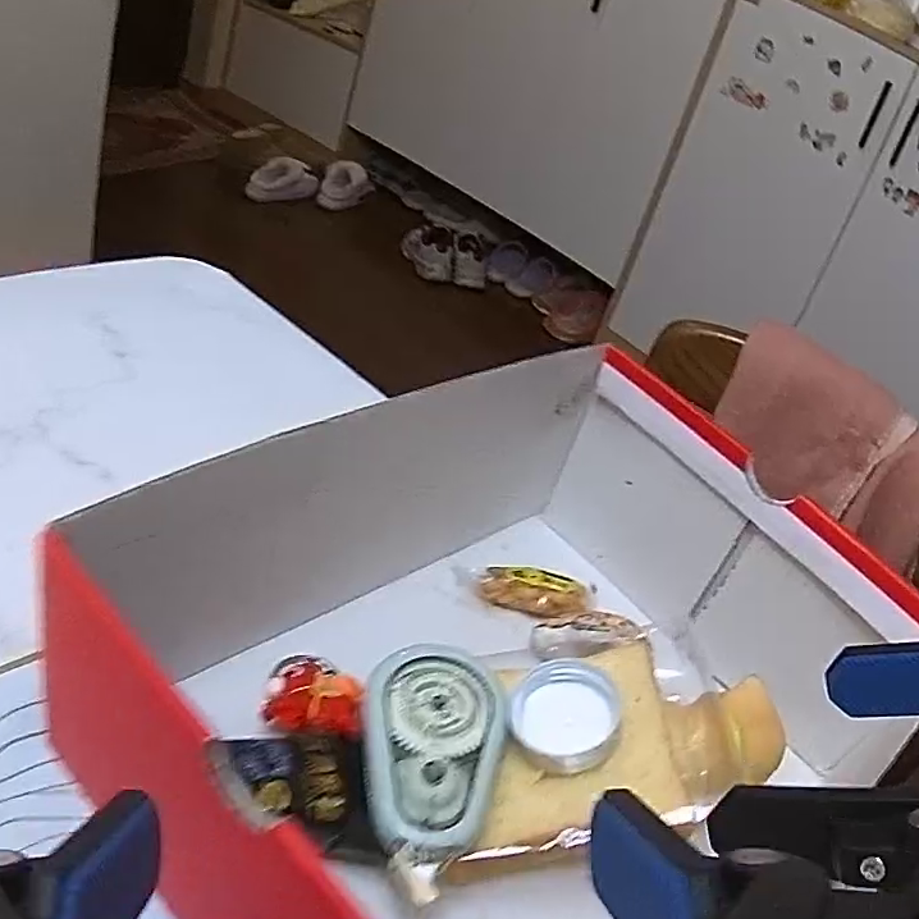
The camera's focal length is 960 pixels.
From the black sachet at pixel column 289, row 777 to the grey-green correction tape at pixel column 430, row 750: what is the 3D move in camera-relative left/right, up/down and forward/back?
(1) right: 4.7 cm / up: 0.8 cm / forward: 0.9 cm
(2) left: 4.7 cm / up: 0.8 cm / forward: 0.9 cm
1
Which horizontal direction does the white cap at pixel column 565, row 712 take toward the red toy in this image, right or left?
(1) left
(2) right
1
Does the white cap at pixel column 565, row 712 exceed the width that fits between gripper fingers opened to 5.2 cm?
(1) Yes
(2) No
2
